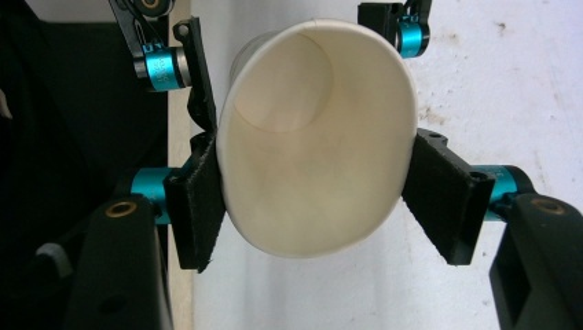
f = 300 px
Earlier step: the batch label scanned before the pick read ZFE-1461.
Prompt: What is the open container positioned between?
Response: The cup is between the black pads of the gripper.

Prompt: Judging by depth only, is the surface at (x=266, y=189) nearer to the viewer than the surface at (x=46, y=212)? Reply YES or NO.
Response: YES.

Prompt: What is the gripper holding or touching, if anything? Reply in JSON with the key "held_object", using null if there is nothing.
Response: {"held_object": "white paper cup"}

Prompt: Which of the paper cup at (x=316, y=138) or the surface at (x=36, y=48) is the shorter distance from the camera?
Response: paper cup at (x=316, y=138)

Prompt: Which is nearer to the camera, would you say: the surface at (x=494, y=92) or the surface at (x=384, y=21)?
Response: surface at (x=384, y=21)

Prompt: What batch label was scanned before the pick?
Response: The batch label scanned was ZFE-1461.

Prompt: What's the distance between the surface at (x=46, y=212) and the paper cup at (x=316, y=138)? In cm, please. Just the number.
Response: 26

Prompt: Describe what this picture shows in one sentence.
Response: A gripper with black fingers and shiny teal joints is around an empty white paper cup, above a white surface with some brownish marks.

